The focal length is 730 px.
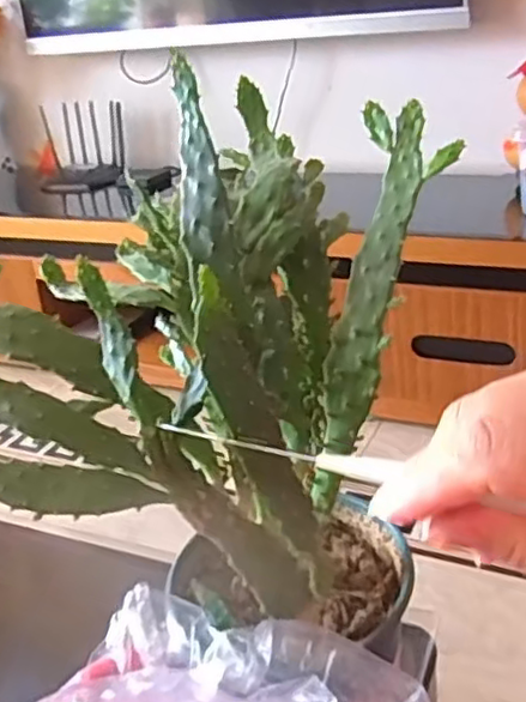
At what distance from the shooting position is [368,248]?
359 mm

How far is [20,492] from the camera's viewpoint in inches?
12.54

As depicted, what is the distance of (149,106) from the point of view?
193.4 cm

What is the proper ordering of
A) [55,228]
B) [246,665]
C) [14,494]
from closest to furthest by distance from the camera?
[14,494] → [246,665] → [55,228]

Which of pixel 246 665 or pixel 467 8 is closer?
pixel 246 665

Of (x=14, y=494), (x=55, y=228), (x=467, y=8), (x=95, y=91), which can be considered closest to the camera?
(x=14, y=494)

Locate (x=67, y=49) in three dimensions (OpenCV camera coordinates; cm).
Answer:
(-54.0, -83.2, 197.1)

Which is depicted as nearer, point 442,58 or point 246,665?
point 246,665

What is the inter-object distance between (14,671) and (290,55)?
1.45 meters

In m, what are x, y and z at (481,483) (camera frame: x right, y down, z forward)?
(0.062, 0.037, 0.211)

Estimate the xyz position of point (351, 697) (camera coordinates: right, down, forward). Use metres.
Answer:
(0.040, 0.151, 0.347)

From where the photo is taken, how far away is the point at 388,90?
1661mm

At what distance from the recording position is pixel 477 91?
1.50 m

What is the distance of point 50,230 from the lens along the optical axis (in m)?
1.72

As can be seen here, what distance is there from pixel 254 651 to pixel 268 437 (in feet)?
0.34

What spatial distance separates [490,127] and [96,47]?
1.06 m

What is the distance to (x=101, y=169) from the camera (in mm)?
2001

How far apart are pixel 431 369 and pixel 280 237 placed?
3.493 ft

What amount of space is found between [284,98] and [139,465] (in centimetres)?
161.6

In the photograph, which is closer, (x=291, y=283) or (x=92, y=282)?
(x=92, y=282)

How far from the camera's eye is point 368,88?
1688 mm

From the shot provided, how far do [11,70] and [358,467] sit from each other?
2269 millimetres

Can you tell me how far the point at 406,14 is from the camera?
1.46 m
